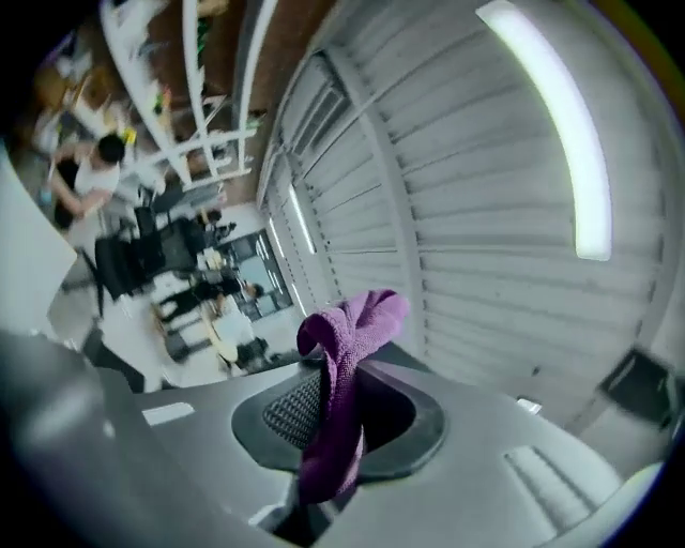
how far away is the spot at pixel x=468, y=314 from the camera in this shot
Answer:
~123.3 cm
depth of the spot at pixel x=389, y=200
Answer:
~131.2 cm
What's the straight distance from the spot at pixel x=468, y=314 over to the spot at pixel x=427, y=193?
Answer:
~112.3 cm
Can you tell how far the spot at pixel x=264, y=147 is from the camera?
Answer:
~236.8 cm
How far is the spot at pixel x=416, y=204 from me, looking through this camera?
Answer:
~130.1 cm
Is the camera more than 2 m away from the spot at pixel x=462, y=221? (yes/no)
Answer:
No
